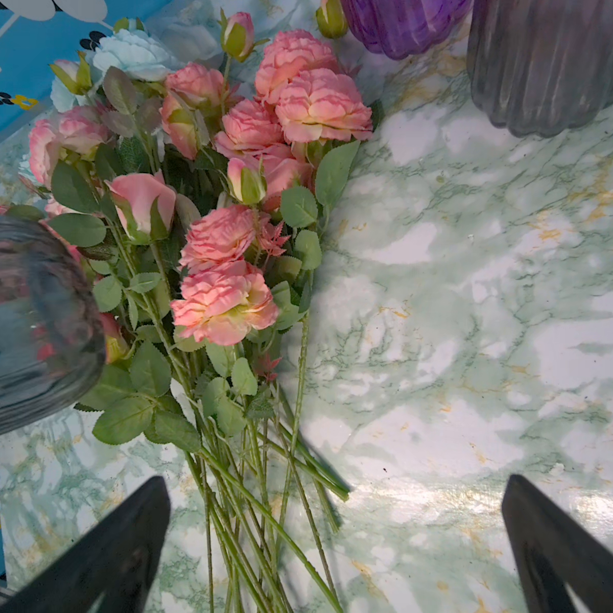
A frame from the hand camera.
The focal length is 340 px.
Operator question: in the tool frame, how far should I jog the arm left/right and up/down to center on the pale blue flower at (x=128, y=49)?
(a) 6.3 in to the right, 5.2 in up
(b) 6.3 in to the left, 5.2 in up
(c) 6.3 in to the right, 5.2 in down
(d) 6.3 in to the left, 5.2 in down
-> b
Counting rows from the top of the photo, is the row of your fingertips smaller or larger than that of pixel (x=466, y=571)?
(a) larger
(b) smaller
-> b
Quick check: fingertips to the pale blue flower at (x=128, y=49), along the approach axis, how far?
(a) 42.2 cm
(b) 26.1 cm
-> b
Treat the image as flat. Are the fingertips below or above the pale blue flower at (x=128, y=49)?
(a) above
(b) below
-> b
